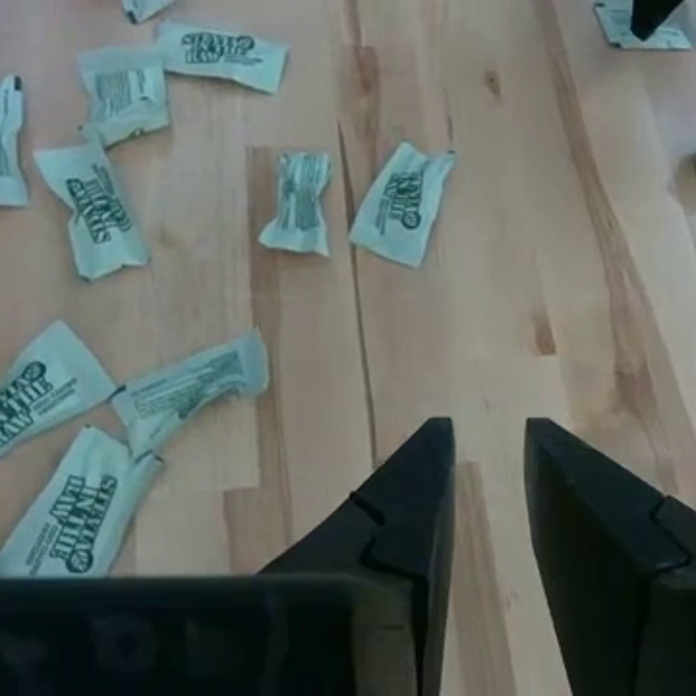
Is the pale green packet seen at (401, 203) more than 19 millimetres in width? Yes.
Looking at this photo, what's the depth of the pale green packet seen at (401, 203)? Report lengths in mm. Approximately 288 millimetres.
